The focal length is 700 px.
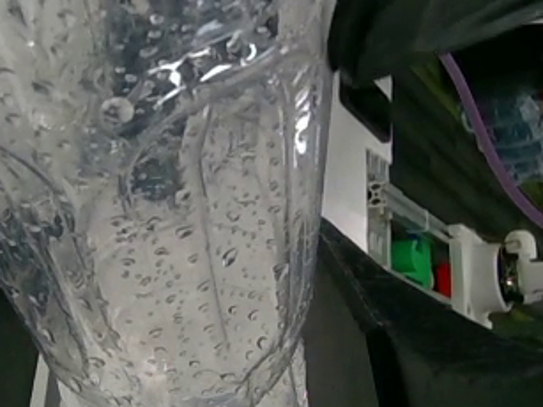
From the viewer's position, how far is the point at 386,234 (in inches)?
39.48

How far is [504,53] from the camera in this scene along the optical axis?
4.106 meters

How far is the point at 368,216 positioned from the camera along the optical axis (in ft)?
3.177

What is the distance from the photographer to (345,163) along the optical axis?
3.022ft

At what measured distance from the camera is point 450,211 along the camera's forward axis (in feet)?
12.721

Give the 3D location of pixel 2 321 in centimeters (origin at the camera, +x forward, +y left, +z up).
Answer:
(11.3, 4.4, -1.9)

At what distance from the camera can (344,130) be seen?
92.9 centimetres

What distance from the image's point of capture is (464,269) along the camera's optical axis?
1.140 metres

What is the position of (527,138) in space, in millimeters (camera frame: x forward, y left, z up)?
(4303, -1526, 395)

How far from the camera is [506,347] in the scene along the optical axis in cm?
8.2

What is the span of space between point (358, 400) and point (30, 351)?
0.218ft

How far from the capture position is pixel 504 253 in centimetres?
127.5

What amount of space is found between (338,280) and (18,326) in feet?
0.193

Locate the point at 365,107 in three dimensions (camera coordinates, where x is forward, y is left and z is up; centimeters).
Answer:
(98.8, -13.0, 13.7)
